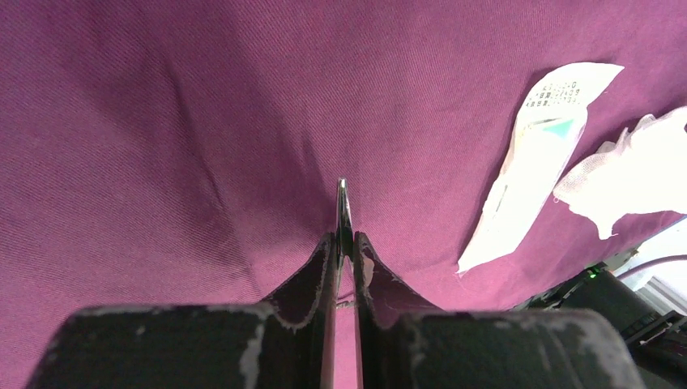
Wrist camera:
* **measured depth of point <491, 302> (inches):** 11.7
* **point <356, 260> distance from lens (inches):** 4.3
* **point <260, 44> depth (from camera) (inches):** 3.5
* **camera-to-point <192, 36> distance (inches):** 3.2
* **Euclidean distance point <491, 302> to point <118, 127> (inches):** 11.7
* **measured distance point <132, 143> to point <356, 260> (inches):** 2.8
* **point <118, 127> camera depth (inches):** 3.4
